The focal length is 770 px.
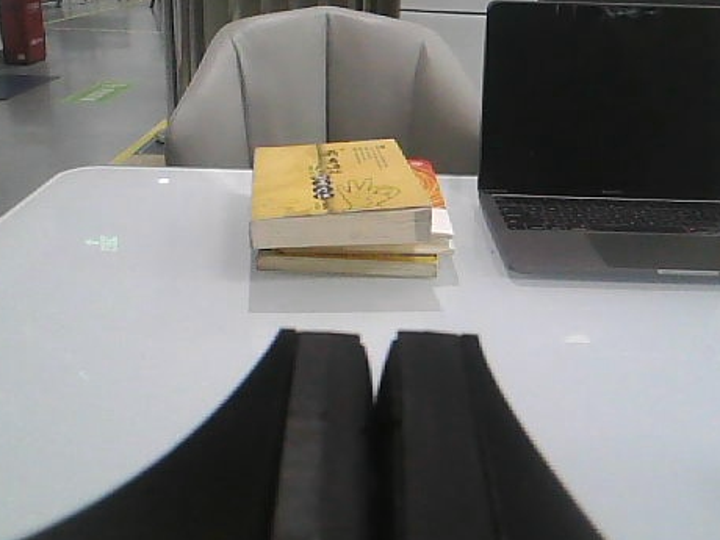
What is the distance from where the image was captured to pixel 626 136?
2.710 feet

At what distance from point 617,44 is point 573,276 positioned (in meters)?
0.298

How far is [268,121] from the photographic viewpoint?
1165mm

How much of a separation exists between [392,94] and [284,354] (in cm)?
110.2

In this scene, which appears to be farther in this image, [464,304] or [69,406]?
[464,304]

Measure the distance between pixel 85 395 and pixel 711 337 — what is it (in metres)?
0.435

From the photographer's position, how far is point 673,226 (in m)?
0.759

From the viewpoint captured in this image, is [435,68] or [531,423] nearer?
[531,423]

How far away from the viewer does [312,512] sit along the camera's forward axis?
7.8 centimetres

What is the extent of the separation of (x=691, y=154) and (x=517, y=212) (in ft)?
0.699

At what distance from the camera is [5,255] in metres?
0.682

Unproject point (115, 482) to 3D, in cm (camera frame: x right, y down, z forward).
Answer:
(-12.6, 10.9, 41.1)

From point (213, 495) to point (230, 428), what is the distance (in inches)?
0.57

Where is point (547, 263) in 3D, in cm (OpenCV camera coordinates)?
(16.4, -0.6, 66.9)

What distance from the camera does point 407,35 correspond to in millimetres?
1169

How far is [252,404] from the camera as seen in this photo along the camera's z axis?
0.317 ft

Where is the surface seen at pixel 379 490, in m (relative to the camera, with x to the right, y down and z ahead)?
(0.002, 0.023, 0.082)

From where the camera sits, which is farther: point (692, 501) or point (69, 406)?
point (69, 406)

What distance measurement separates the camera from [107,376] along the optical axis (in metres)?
0.507

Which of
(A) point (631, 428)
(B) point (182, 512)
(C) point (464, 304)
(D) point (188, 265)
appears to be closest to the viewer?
(B) point (182, 512)

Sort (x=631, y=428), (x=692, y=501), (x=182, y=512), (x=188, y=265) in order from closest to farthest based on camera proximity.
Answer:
(x=182, y=512) → (x=692, y=501) → (x=631, y=428) → (x=188, y=265)

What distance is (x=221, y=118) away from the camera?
1.118m

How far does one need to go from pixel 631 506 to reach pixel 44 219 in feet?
1.961
